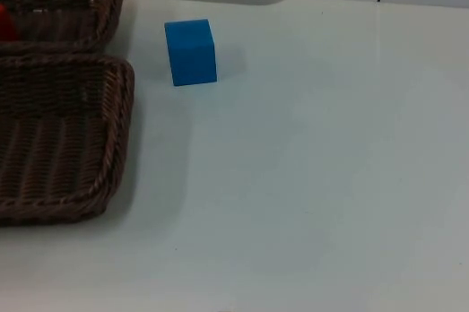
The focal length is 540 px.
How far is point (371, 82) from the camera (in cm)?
62.1
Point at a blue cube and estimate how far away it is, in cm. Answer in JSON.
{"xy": [192, 52], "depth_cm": 57.9}
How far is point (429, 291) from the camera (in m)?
0.444
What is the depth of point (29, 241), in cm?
47.1
